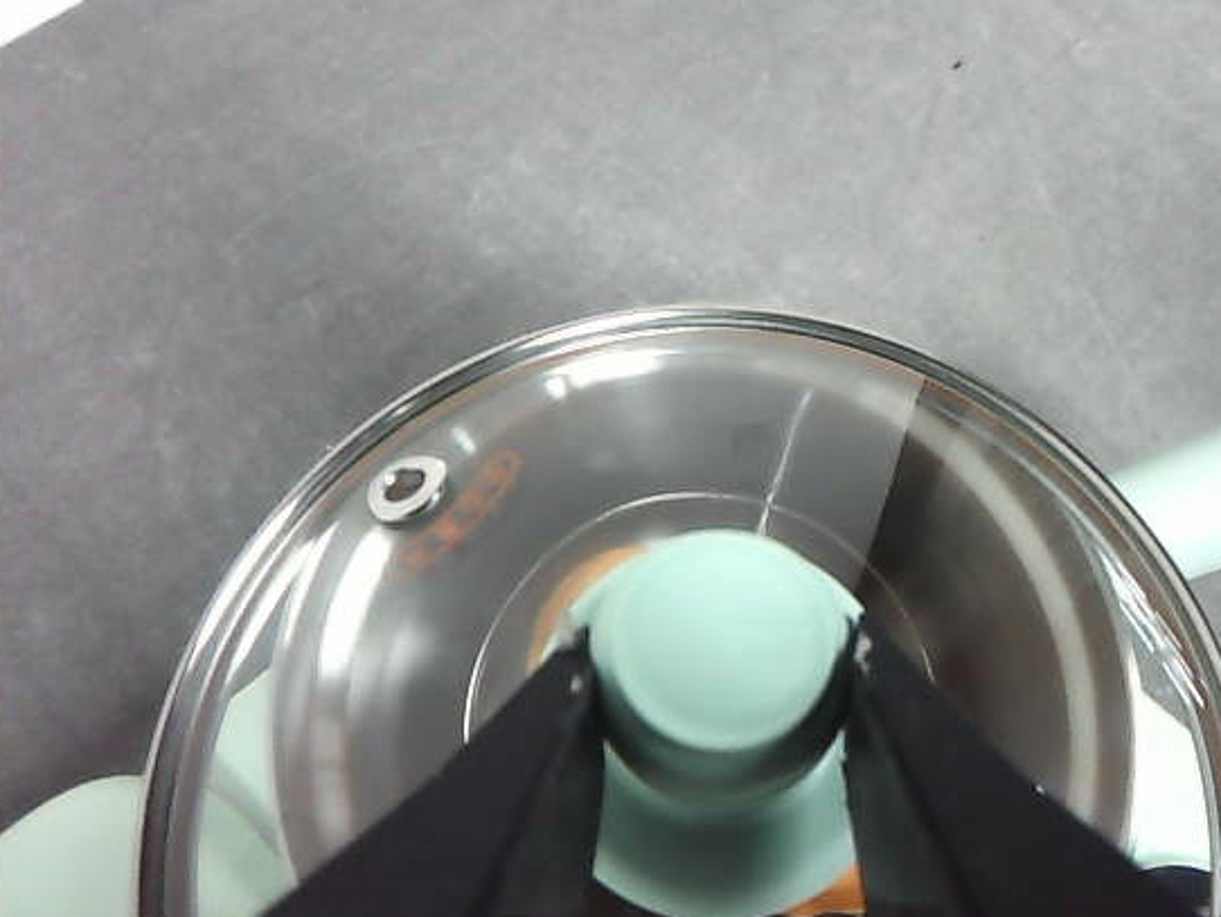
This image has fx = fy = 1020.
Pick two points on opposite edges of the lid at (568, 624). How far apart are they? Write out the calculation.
Actual span ≈ 15.6 cm
Edge pixels: (205, 619), (1208, 635)
Apparent span = √((1208 − 205)² + (635 − 619)²) = 1003 px
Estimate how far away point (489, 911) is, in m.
0.079
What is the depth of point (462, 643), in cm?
17.3
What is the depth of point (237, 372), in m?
0.364
